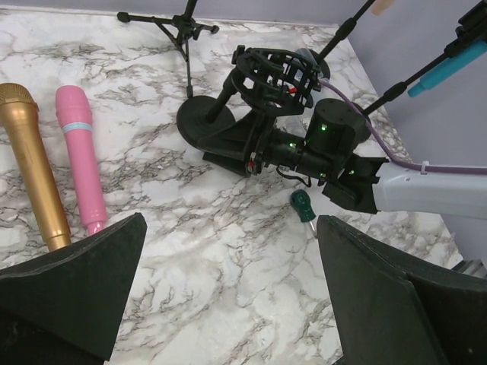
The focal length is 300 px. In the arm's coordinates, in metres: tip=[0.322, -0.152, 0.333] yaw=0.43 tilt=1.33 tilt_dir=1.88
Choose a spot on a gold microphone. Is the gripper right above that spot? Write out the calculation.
Gold microphone: pixel (19, 118)
Going straight down, the gripper lands at: (145, 287)
Error right in the image ≈ -0.189 m
Error up in the image ≈ 0.193 m
Image right, in the arm's axes = (cos(yaw), sin(yaw)) = (cos(0.43), sin(0.43)) = (0.909, 0.417)
Image up, in the arm's axes = (-sin(yaw), cos(yaw)) = (-0.417, 0.909)
Move = error right * image right + error up * image up = -0.189 * (0.909, 0.417) + 0.193 * (-0.417, 0.909) = (-0.252, 0.097) m
New position = tip + move = (0.322, -0.152) + (-0.252, 0.097) = (0.070, -0.055) m
Length of the move = sqrt((-0.252)^2 + 0.097^2) = 0.270 m
Lined up (within 0.02 m)? 0.270 >= 0.02, so no
